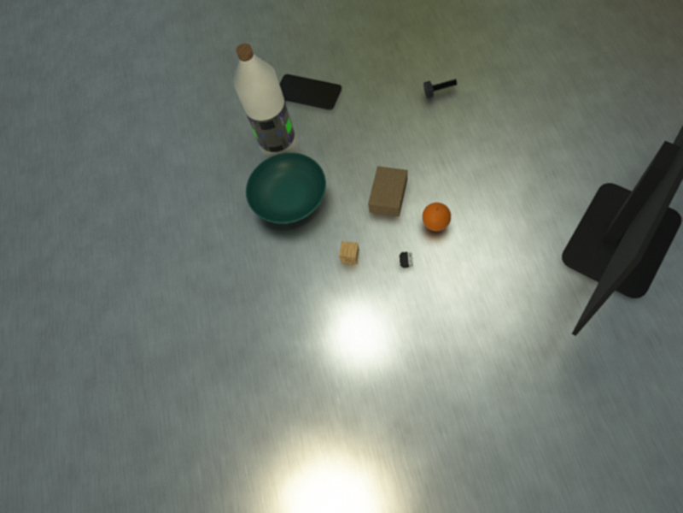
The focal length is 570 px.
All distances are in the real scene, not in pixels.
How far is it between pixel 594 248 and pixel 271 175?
0.710m

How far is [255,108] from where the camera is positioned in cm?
115.8

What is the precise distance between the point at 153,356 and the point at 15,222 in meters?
0.517

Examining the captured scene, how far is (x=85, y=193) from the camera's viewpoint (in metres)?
1.364

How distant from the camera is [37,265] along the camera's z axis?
1.296 meters

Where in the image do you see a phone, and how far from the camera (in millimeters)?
[310,91], 1399 millimeters

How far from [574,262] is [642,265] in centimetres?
12.7

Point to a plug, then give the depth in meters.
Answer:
(405, 259), 1.176 meters

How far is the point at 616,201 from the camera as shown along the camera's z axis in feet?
3.853

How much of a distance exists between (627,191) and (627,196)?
10mm

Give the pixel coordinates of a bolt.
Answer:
[437, 86]

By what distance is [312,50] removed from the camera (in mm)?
1465

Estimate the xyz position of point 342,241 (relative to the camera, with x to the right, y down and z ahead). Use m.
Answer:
(0.003, -0.031, 1.186)

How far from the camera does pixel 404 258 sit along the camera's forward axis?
1.177 metres

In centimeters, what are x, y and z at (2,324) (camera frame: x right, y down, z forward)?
(-74.2, 14.9, 124.3)

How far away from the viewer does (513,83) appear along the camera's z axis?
1.344 m

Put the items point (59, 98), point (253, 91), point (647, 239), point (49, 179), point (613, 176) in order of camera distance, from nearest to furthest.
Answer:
point (647, 239) < point (253, 91) < point (613, 176) < point (49, 179) < point (59, 98)

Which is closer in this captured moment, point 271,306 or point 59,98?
point 271,306

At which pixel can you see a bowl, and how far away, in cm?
(286, 187), 129.6 cm

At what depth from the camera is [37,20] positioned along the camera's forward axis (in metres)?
1.645
